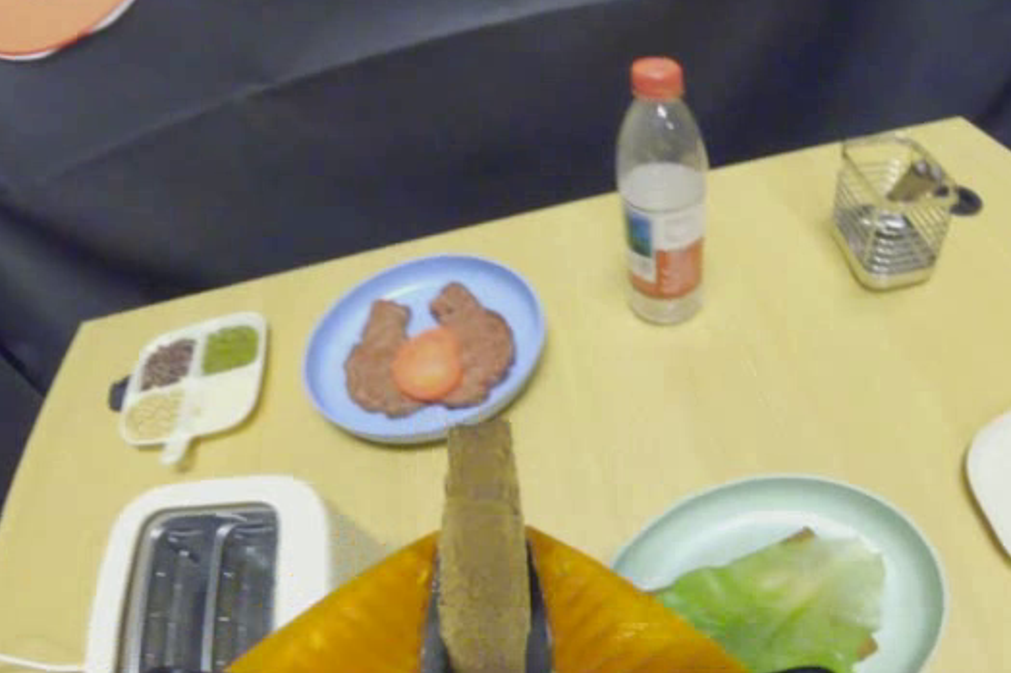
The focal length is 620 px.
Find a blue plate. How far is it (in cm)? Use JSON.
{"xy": [406, 284], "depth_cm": 57.0}
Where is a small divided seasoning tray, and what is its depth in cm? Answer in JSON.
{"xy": [199, 365], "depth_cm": 53.7}
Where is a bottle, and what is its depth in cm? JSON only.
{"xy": [662, 162], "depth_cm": 39.6}
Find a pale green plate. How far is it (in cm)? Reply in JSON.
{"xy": [732, 519], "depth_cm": 32.8}
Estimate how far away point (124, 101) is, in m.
0.59
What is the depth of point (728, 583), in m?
0.28
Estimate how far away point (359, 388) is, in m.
0.48
